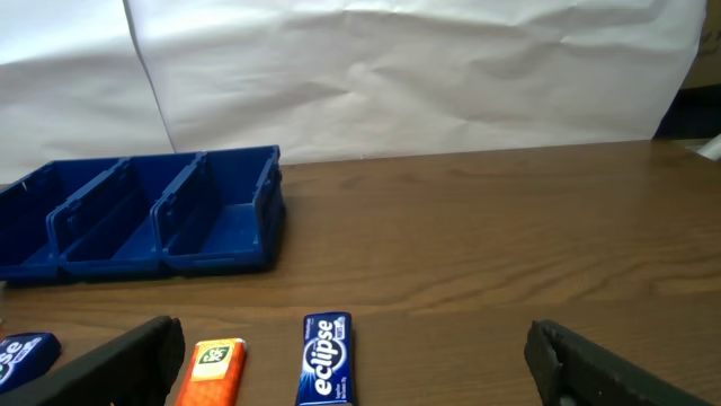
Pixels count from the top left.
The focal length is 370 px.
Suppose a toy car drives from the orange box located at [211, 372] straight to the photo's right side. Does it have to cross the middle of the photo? Yes
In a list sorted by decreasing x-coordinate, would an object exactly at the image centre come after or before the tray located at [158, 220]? Before
